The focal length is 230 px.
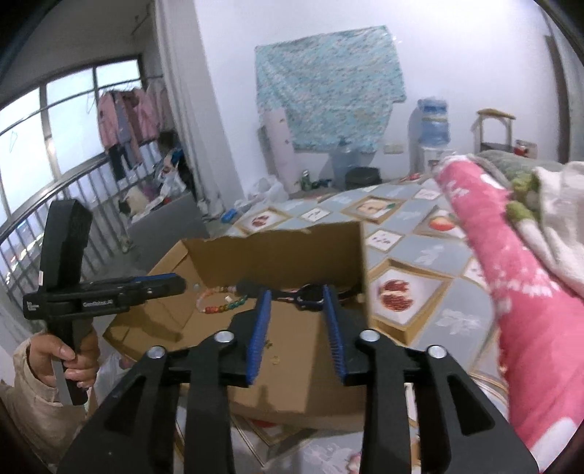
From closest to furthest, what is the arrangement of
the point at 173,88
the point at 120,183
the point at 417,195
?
1. the point at 417,195
2. the point at 173,88
3. the point at 120,183

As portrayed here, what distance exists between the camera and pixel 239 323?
2.99 inches

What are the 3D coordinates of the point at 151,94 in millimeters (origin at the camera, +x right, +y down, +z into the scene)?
(-1552, -1541, 1605)

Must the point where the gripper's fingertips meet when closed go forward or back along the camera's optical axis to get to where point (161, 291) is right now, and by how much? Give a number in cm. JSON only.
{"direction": "forward", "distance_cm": 6.0}

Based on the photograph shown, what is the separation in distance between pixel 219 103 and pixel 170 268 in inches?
62.02

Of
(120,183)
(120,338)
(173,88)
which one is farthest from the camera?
(120,183)

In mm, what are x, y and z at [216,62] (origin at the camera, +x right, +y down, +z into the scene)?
(-631, -1364, 1236)

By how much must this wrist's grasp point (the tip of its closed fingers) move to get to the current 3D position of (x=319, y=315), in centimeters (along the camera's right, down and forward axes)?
(2.9, 6.7, 16.6)

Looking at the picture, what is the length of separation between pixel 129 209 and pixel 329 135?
173.8 cm

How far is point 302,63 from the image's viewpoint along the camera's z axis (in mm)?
1424

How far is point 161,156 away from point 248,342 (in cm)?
266.6

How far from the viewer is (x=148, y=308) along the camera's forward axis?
10.08 inches

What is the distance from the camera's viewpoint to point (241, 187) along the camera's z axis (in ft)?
5.803

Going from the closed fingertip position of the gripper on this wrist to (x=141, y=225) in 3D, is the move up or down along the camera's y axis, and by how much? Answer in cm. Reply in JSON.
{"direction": "up", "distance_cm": 13.3}

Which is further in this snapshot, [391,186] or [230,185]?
[230,185]

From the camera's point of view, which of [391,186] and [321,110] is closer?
[391,186]

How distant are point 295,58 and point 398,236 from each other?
1823 millimetres

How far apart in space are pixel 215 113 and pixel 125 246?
1599 mm

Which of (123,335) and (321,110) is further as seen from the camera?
(321,110)

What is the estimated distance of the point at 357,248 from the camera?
0.957ft

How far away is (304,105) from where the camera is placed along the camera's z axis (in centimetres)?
162.4

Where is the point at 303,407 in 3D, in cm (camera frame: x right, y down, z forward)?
(0.5, 17.5, 18.7)

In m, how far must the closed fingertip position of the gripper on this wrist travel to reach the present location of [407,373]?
0.079

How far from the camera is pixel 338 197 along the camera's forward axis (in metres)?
0.618

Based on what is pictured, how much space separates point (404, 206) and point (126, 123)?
2154 millimetres

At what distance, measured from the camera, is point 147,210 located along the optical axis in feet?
4.210

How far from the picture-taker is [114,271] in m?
1.556
